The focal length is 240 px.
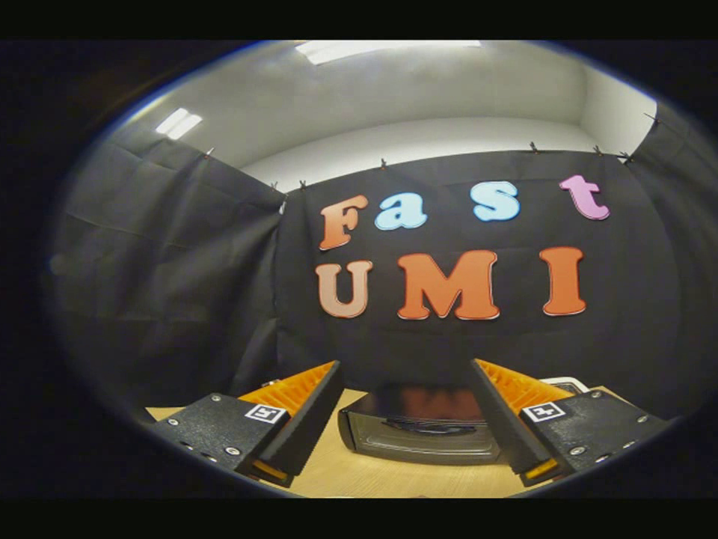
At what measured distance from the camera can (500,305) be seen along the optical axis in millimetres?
766

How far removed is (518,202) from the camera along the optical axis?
2.606ft

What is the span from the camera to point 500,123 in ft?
6.323

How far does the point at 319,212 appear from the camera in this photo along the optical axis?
128.8 cm

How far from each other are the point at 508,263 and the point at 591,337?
1.585 ft

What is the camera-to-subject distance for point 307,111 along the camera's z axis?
7.293 feet

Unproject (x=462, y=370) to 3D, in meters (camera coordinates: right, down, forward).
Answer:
(0.374, 0.441, 0.787)

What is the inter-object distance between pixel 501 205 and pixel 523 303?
0.456 metres

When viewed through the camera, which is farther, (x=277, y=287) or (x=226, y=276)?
(x=277, y=287)

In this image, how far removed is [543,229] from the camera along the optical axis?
0.728 metres

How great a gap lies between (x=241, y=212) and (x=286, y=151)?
229.3 cm

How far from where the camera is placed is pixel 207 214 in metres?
0.999

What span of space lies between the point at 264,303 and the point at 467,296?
1.023m

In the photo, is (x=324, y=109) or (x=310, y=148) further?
(x=310, y=148)

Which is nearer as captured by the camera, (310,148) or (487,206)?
(487,206)

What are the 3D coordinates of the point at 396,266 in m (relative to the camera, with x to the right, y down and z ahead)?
(0.155, -0.013, 1.001)

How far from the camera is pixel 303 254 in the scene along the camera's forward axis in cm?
128.7

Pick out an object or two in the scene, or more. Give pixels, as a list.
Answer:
- light wooden tabletop (387, 480)
